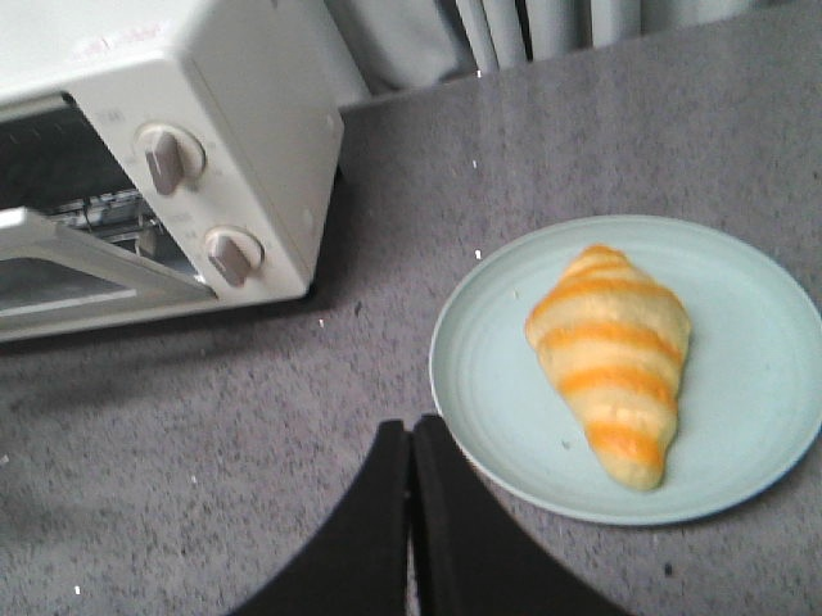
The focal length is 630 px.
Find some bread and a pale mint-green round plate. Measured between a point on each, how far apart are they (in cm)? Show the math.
Bread: pixel (609, 333), depth ≈ 31.7 cm
Pale mint-green round plate: pixel (752, 385), depth ≈ 32.5 cm
Gap across the image ≈ 8.0 cm
Depth gap = 32.5 - 31.7 = 0.8 cm
Straight-line distance = √(gap across the image² + depth gap²) = √(8.0² + 0.8²) = 8.0 cm
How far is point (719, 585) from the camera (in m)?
0.273
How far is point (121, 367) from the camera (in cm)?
46.2
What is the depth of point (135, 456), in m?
0.403
